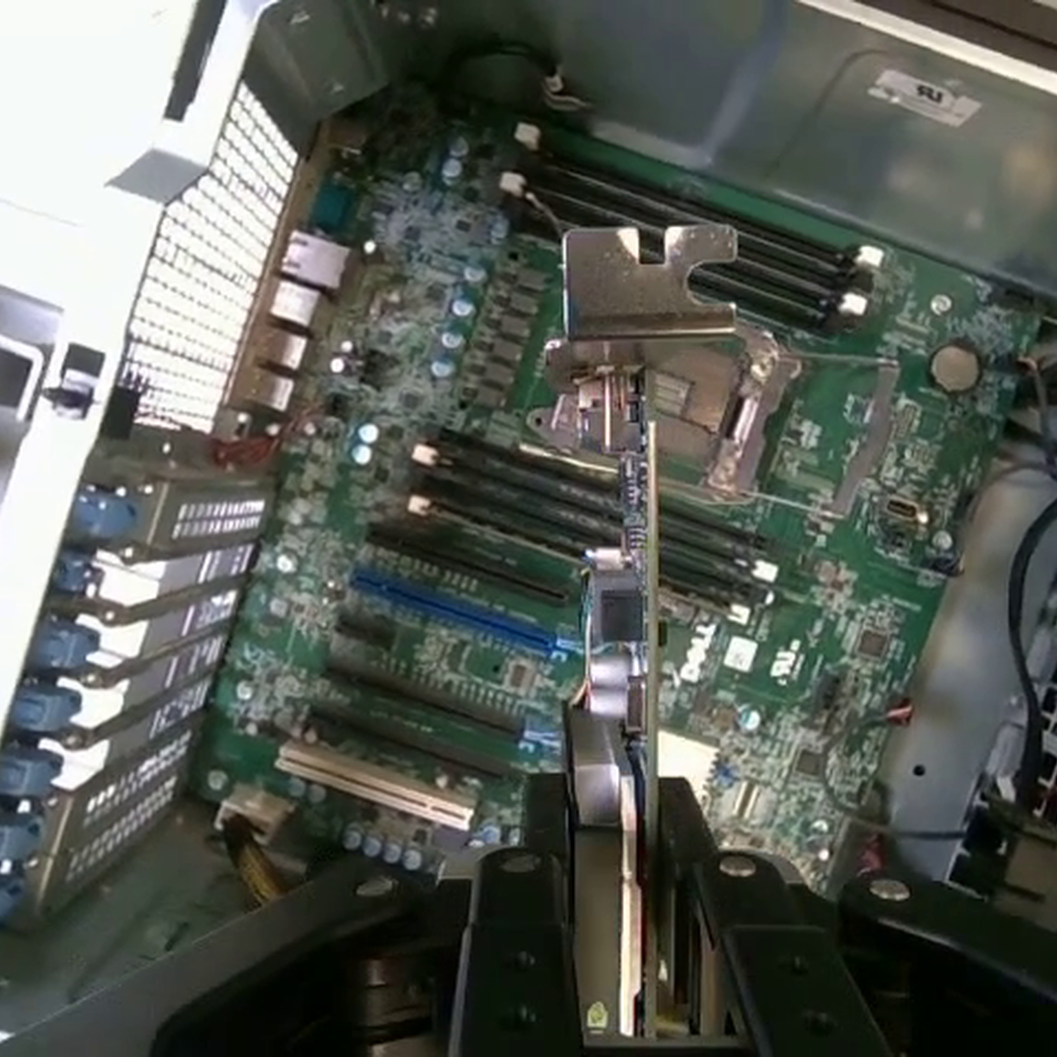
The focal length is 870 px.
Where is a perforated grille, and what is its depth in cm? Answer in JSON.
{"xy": [214, 265], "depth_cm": 28.3}
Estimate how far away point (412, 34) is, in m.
0.310
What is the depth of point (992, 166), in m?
0.279
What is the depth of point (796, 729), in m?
0.373
